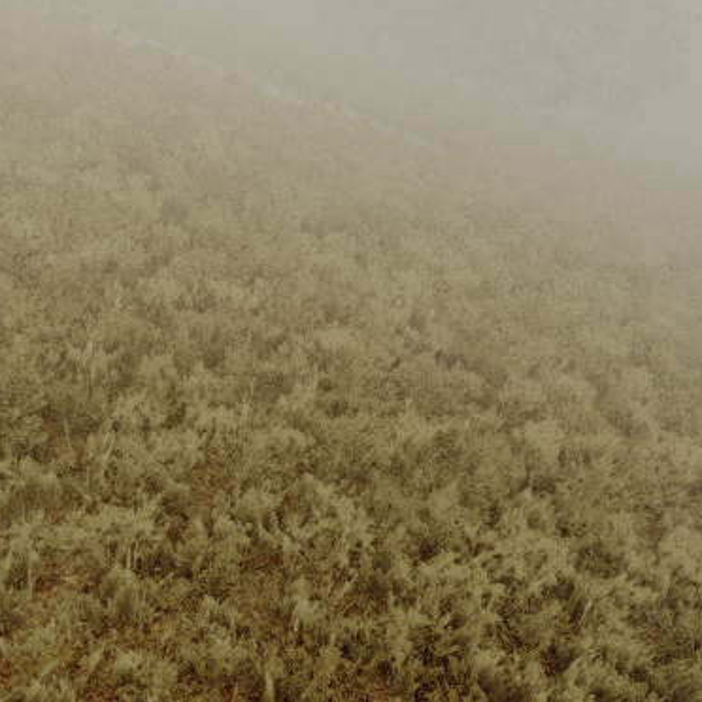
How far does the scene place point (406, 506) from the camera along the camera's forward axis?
4.62 metres

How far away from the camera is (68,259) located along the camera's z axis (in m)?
6.02

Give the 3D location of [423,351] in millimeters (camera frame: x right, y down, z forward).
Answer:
(815, 36, 7017)

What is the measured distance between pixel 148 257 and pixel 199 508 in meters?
3.55

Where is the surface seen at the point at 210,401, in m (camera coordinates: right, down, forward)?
(-1.27, 0.46, 5.31)

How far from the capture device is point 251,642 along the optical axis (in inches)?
138

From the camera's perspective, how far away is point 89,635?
11.1 feet

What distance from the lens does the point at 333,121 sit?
18.3m

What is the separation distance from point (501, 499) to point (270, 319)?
11.0 feet

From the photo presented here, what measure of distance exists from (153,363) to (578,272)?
9.19 meters

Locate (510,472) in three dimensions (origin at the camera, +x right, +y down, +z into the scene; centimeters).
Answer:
(149, 117, 572)

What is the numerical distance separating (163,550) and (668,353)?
760cm

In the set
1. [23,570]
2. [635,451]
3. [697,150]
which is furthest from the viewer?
[697,150]

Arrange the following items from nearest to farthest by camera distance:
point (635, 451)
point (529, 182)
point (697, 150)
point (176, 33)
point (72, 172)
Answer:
1. point (635, 451)
2. point (72, 172)
3. point (529, 182)
4. point (176, 33)
5. point (697, 150)

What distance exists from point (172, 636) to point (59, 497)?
144 cm

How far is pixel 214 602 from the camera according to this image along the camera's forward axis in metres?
3.63

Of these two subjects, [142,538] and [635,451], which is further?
[635,451]

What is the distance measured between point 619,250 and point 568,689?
11209 millimetres

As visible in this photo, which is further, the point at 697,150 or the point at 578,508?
the point at 697,150

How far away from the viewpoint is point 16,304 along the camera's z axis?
513 cm

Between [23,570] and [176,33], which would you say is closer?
[23,570]

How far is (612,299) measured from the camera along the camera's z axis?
11157 millimetres

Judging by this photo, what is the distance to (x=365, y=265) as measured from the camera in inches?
395
